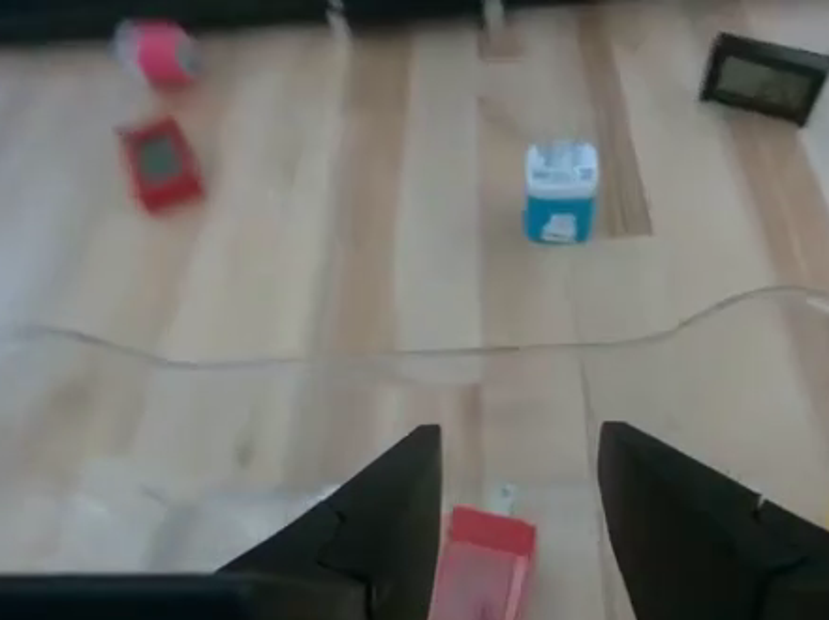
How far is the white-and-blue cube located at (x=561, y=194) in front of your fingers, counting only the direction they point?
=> Roughly 19.7 cm.
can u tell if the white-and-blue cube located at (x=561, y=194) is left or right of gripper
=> I'd say right.
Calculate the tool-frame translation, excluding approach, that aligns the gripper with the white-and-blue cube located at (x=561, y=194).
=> Move 3.1 cm right and 2.4 cm up.
